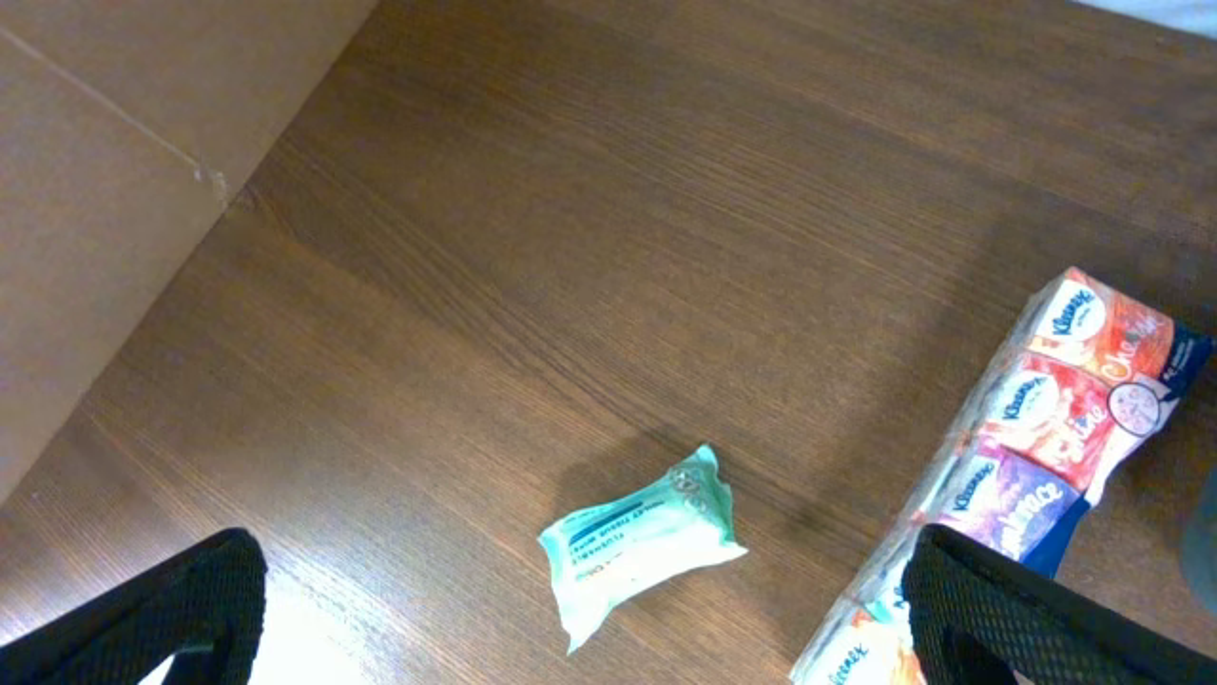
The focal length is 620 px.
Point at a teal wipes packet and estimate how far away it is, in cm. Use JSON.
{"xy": [632, 541], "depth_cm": 34.4}
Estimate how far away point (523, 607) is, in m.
0.384
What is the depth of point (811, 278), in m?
0.410
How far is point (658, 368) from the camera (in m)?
0.412
